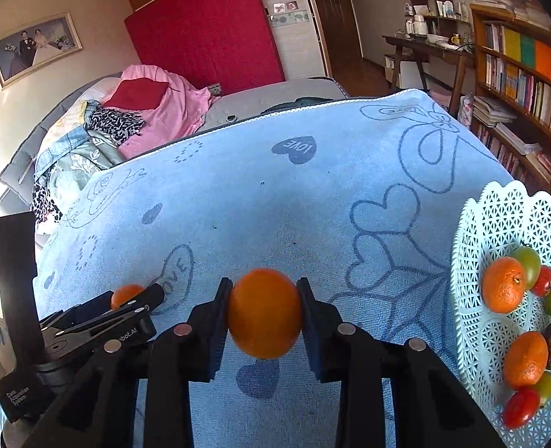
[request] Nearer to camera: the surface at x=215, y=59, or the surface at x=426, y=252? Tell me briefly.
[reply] Going with the surface at x=426, y=252.
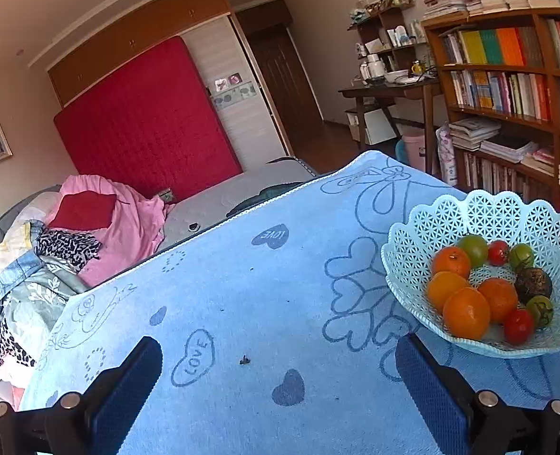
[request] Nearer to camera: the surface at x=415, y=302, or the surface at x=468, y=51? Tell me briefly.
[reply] Going with the surface at x=415, y=302.
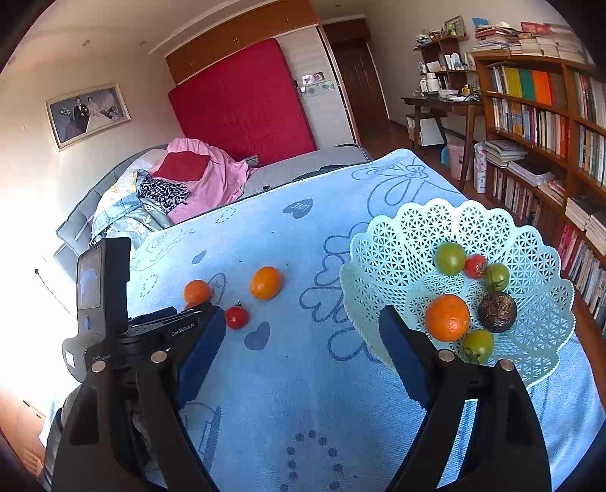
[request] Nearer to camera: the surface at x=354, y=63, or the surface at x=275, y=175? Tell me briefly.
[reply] Going with the surface at x=275, y=175.
